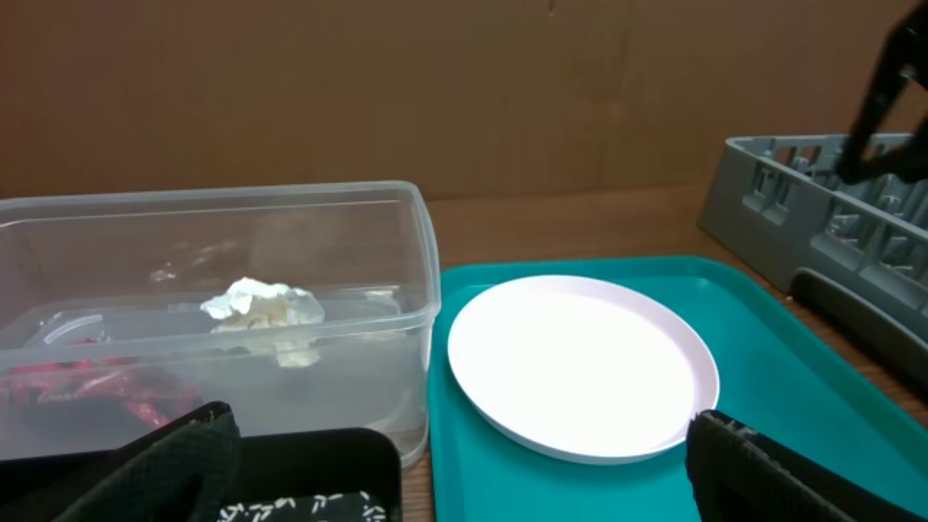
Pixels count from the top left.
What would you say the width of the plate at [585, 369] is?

182 mm

